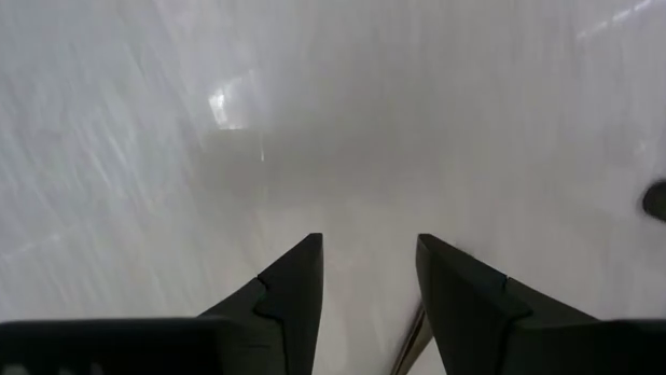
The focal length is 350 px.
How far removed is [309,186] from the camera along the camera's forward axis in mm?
171

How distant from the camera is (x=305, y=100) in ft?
0.535

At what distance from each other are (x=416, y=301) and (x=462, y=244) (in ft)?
0.129

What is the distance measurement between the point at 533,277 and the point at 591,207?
47mm

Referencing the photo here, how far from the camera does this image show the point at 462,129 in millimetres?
168

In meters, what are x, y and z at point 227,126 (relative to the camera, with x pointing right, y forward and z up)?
(-0.049, 0.164, 0.029)

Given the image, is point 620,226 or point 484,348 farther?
point 620,226

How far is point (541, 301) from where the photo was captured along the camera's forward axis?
64 millimetres

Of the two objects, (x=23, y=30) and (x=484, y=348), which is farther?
(x=23, y=30)

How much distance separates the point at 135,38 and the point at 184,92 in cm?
3.0

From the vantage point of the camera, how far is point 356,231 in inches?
6.96

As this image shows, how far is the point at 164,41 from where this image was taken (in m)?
0.155

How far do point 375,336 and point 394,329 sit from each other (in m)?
0.011

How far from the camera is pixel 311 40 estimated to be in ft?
0.517

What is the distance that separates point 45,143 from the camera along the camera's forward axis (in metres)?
0.163

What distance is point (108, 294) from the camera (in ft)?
0.586

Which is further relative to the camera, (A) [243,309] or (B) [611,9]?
(B) [611,9]

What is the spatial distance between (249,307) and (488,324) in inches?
1.73

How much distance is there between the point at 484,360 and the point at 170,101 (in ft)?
0.519

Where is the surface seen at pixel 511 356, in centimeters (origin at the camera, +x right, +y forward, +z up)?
(3.0, 5.8, -2.8)

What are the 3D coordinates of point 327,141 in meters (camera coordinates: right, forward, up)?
(-0.003, 0.167, 0.022)
